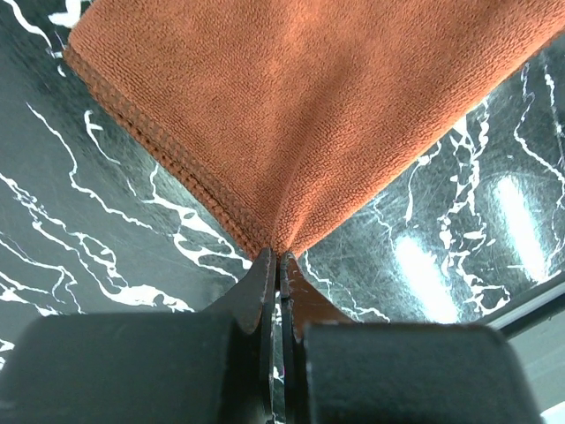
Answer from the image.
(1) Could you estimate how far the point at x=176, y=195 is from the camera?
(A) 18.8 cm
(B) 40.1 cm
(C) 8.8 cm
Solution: A
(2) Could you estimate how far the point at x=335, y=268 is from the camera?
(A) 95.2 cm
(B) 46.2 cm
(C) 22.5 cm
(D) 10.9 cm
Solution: C
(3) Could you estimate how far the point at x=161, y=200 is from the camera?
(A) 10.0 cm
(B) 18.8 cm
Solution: B
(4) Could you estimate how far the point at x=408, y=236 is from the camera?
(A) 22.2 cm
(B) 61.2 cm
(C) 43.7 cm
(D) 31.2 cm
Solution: A
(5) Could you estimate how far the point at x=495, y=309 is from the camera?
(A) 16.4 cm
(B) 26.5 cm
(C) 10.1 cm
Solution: B
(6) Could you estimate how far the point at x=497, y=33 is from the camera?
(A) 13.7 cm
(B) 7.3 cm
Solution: A
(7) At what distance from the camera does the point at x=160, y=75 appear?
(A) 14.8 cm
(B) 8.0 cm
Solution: A
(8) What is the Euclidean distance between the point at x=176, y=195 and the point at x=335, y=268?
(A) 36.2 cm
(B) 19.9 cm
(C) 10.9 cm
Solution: C
